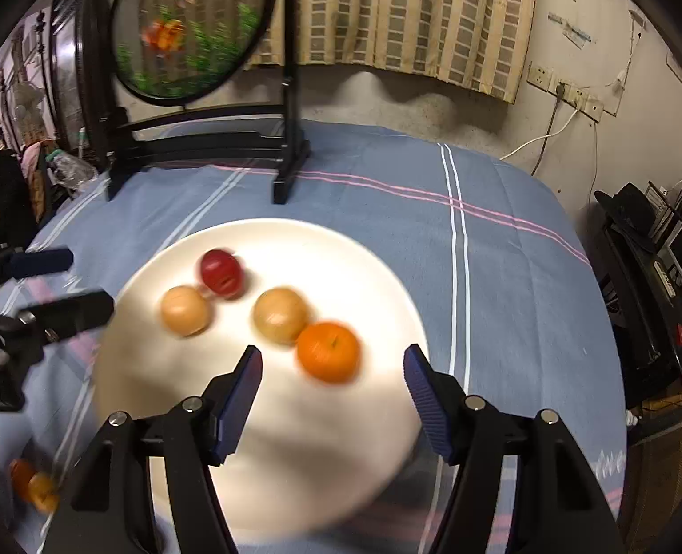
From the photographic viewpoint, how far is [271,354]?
19.4 cm

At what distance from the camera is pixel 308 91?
816 mm

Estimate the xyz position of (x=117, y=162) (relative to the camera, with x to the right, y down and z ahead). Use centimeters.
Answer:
(-40.1, -21.0, 33.7)

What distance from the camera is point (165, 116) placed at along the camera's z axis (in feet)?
0.998

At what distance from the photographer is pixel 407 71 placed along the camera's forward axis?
2.048 feet

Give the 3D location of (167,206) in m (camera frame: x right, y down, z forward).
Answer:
(-0.232, -0.096, 0.305)

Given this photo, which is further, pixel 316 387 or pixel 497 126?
pixel 497 126

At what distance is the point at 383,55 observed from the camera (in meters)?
0.602

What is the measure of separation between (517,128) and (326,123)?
0.705 meters

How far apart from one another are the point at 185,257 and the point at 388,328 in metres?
0.190

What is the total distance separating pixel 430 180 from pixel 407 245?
0.135 m

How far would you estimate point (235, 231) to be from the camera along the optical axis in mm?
238

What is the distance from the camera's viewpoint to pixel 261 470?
0.139m

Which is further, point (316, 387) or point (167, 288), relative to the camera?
point (167, 288)

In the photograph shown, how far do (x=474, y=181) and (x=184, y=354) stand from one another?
0.410 meters

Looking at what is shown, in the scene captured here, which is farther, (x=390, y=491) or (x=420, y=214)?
(x=420, y=214)

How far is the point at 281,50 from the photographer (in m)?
0.585
